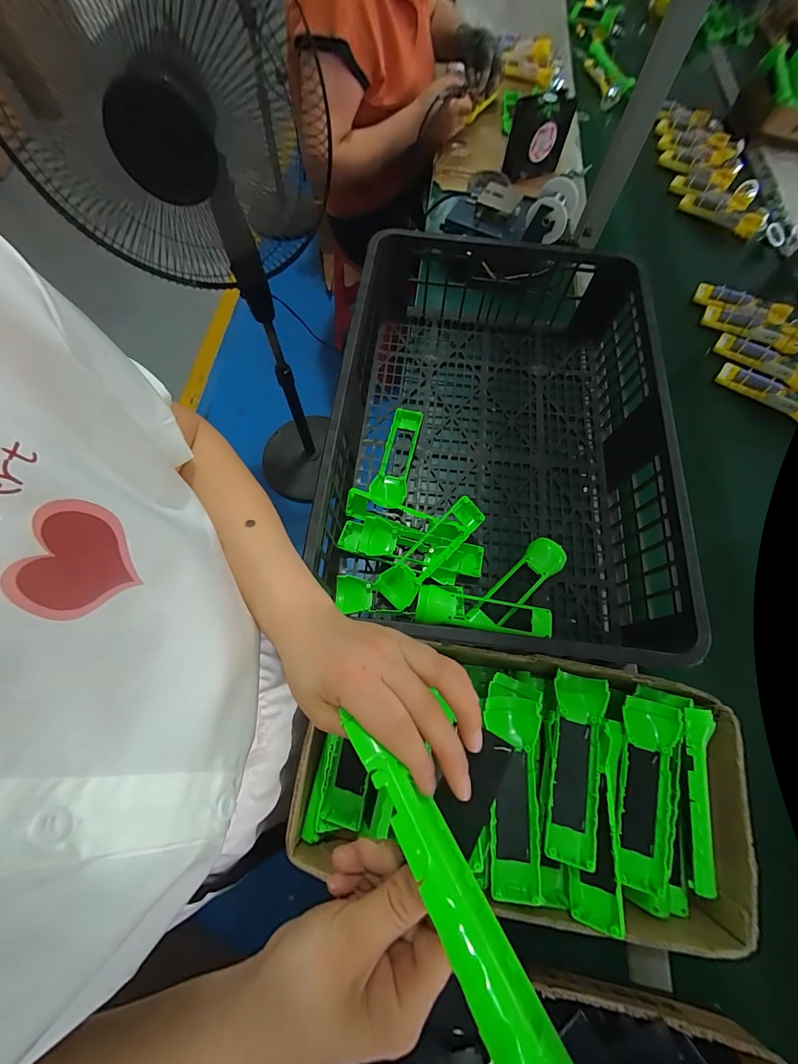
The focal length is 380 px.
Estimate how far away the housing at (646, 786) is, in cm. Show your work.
Endpoints: (654, 701), (645, 894)
Physical size ≈ 18.7 cm
Apparent size = √((654 - 645)² + (894 - 701)²) = 193 px
Distance from the camera = focal length × physical size / apparent size = 380 × 18.7 / 193 = 36.8 cm
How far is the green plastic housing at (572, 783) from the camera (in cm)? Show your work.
Endpoints: (584, 677), (571, 868)
Physical size ≈ 18.9 cm
Apparent size = √((584 - 571)² + (868 - 677)²) = 191 px
Distance from the camera = focal length × physical size / apparent size = 380 × 18.9 / 191 = 37.6 cm
